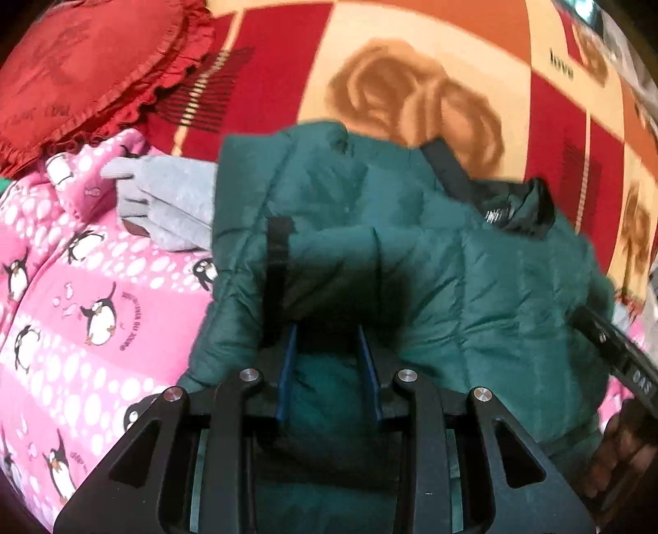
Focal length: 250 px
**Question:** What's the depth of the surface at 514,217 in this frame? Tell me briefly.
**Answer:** 7.9 inches.

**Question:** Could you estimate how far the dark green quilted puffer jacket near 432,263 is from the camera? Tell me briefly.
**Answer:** Roughly 4.6 inches.

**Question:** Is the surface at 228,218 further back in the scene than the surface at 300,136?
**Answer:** no

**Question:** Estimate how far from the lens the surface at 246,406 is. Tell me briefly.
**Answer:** About 2.6 inches from the camera.

